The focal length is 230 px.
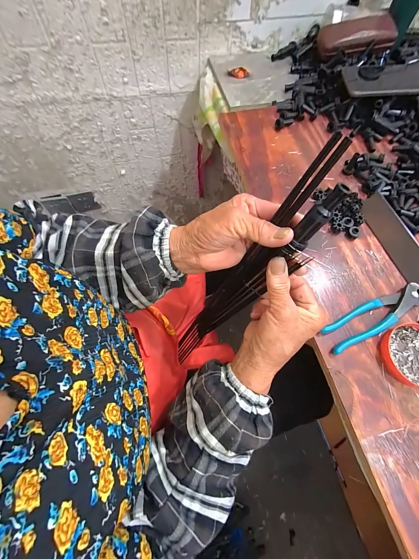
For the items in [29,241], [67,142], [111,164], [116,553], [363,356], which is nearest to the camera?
[116,553]

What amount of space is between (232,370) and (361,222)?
0.321m

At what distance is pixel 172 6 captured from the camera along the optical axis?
20.58 inches

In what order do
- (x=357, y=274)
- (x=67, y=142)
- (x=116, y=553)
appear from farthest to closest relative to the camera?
(x=67, y=142) → (x=357, y=274) → (x=116, y=553)

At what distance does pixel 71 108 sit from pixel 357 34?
68.7 centimetres

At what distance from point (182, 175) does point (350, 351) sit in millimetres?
832

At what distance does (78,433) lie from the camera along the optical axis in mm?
170

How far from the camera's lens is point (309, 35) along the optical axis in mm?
585

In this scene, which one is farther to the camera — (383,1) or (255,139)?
(383,1)

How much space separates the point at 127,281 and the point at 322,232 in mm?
309

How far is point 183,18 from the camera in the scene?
541mm

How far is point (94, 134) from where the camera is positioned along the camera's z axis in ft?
2.336

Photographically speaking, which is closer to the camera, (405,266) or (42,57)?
(405,266)

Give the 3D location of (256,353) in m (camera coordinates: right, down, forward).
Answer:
(0.050, 0.077, 0.237)

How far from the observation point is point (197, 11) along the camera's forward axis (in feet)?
1.762

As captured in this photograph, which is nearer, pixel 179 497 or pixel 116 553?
pixel 116 553

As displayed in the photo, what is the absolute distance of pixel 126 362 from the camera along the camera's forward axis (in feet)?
0.894

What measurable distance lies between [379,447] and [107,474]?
0.960 feet

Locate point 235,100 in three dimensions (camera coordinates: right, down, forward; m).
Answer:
(0.059, -0.393, 0.536)

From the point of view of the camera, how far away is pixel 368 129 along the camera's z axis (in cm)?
46.0

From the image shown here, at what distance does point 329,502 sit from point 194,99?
1.449 meters

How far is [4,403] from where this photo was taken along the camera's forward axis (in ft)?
0.476

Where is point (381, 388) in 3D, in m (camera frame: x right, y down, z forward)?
(0.219, 0.138, 0.283)
